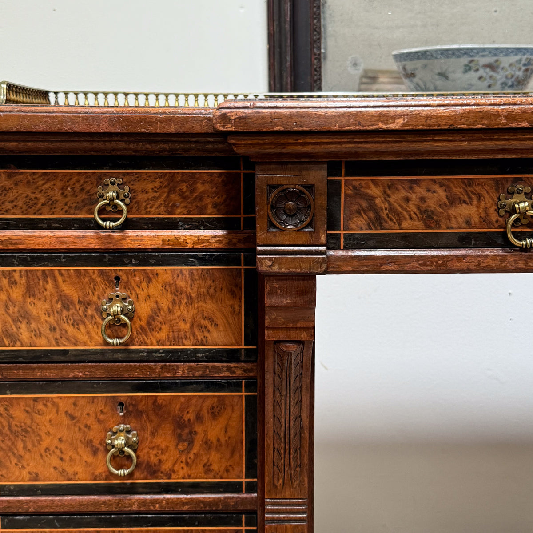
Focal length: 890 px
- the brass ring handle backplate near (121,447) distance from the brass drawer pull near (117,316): 7.0 inches
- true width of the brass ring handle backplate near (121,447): 1.5 inches
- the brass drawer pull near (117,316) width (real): 1.6 inches
